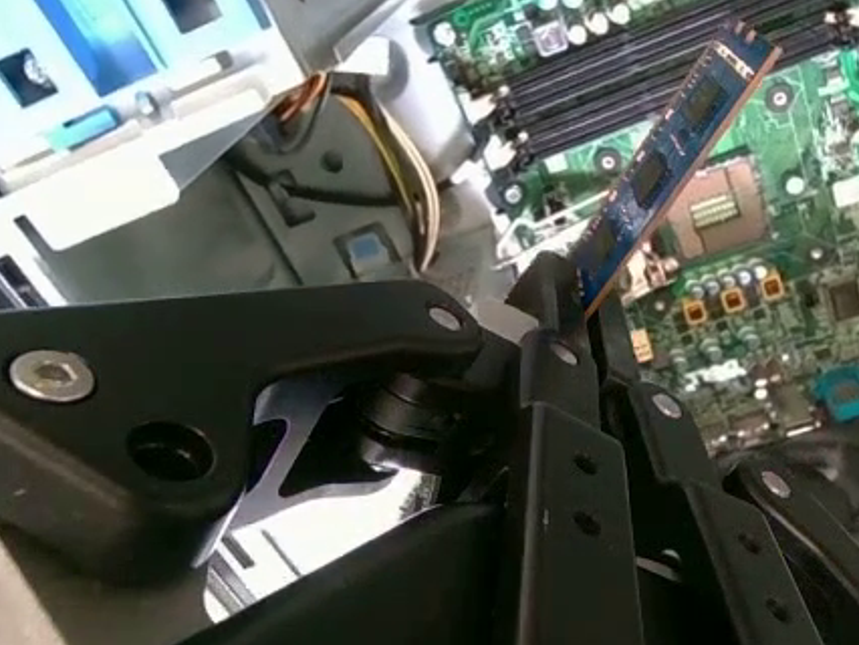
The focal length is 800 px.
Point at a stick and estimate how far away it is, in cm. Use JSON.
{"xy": [678, 152], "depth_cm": 13.6}
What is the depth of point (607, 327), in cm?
13.9
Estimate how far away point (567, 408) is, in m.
0.107
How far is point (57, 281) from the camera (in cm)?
20.9
